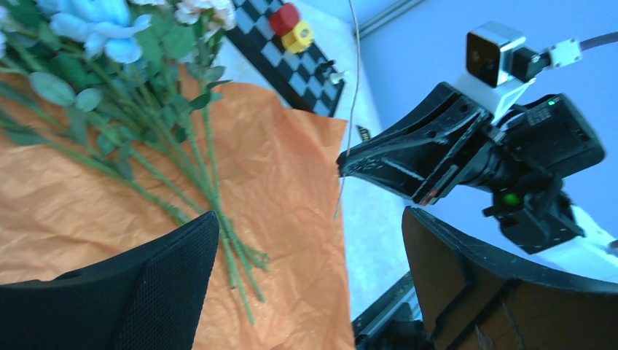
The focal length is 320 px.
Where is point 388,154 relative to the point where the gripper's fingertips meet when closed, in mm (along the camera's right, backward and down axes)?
(64, -125, -37)

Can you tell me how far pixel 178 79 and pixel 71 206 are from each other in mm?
188

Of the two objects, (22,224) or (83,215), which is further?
(83,215)

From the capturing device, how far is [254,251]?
18.30 inches

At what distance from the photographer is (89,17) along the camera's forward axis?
26.6 cm

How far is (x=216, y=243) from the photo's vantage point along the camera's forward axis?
14.3 cm

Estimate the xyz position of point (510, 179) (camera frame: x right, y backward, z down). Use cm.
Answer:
(20.5, -32.7, 0.5)

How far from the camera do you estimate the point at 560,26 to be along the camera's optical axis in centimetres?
67.6

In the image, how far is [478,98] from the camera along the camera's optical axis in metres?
0.275

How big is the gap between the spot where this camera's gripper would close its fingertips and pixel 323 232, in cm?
45.1

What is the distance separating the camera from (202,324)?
382 mm

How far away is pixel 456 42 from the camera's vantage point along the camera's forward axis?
31.76 inches

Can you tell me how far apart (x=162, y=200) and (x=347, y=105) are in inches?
20.78

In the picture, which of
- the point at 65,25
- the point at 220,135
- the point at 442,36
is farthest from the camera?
the point at 442,36

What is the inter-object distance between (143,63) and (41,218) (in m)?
0.182

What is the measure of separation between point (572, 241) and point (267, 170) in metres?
0.398

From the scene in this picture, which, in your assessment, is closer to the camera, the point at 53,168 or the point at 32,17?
the point at 32,17

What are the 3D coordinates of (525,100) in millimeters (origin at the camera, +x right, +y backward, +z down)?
(494, -727, -174)

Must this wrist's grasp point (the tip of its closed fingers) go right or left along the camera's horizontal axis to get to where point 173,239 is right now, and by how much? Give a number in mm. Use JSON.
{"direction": "left", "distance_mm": 46}

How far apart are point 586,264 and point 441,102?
0.838 feet

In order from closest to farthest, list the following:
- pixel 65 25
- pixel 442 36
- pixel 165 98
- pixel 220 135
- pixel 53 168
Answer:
pixel 65 25 < pixel 53 168 < pixel 165 98 < pixel 220 135 < pixel 442 36

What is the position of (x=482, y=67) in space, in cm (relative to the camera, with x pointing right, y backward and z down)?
(14.4, -26.8, -9.2)

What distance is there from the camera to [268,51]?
550 millimetres

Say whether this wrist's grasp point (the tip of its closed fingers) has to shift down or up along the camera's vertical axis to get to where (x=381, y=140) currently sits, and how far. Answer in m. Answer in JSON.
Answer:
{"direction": "up", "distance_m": 0.050}

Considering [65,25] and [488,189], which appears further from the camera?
[488,189]

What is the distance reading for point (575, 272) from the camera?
1.152ft

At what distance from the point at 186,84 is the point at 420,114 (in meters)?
0.325
